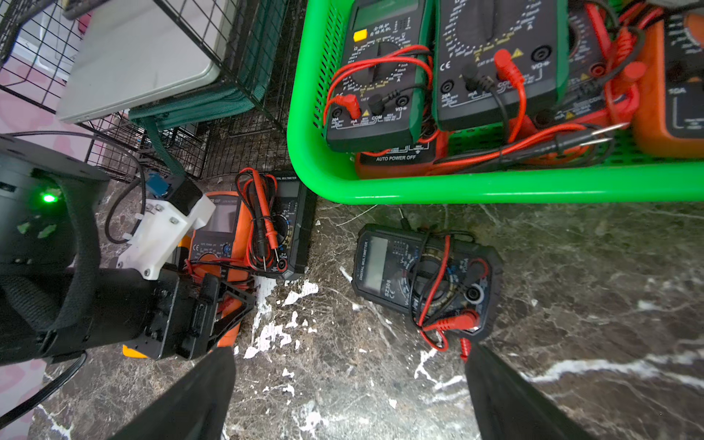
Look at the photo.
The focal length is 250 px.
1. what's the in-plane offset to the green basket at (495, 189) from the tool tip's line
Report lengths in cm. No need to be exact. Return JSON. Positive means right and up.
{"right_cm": 8, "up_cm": 4}
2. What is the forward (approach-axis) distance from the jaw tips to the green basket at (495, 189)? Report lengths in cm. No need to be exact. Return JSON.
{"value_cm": 7}
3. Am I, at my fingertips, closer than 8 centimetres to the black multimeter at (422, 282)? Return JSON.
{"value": false}
